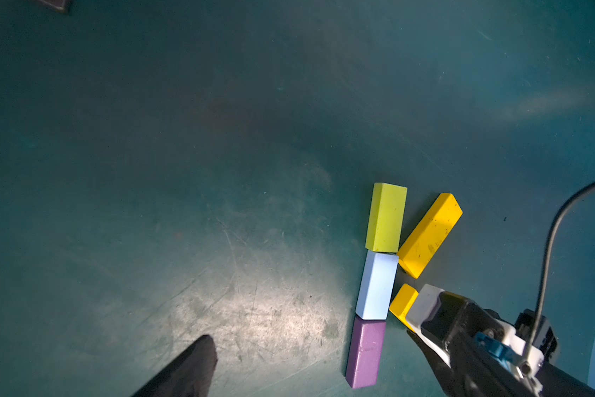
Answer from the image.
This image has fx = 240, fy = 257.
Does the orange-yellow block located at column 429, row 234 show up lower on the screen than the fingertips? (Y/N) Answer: N
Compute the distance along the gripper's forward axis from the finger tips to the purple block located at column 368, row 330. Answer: 0.083 m
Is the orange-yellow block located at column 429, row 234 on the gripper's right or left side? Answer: right
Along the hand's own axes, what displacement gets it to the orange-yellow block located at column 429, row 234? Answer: right 0.098 m, down 0.053 m and forward 0.137 m
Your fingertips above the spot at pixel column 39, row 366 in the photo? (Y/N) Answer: Y
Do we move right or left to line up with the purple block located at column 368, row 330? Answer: right
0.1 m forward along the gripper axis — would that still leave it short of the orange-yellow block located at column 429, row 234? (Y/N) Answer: Y
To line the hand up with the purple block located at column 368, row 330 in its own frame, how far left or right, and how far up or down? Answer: right 0.033 m and down 0.117 m
